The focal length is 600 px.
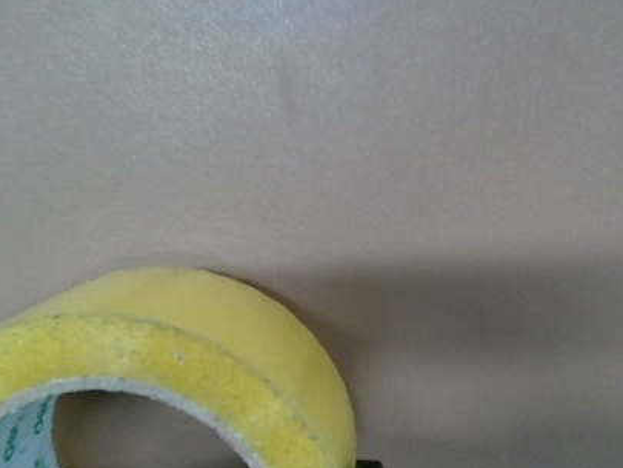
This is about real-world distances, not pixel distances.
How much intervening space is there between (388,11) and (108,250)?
107 mm

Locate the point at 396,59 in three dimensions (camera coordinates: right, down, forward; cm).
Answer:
(2.4, -4.9, 17.1)

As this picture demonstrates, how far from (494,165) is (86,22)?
0.123 m

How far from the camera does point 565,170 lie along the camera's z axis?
16.8 cm

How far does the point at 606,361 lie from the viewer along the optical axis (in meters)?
0.172

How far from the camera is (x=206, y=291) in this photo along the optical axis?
153 millimetres

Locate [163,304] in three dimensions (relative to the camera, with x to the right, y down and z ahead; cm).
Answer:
(-3.3, 1.6, 13.5)

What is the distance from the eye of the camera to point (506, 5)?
16.6 cm

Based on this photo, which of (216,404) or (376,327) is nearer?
(216,404)

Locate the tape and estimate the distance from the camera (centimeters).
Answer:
[173, 370], 12.2 centimeters

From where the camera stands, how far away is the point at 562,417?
0.576 ft

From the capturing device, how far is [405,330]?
0.178 meters

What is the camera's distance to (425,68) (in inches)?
6.69

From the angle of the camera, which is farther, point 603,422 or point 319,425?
point 603,422

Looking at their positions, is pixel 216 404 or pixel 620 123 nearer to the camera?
pixel 216 404

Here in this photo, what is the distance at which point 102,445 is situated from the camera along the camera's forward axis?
0.184m

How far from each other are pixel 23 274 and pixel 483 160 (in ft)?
0.467

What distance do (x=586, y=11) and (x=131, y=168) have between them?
0.137m
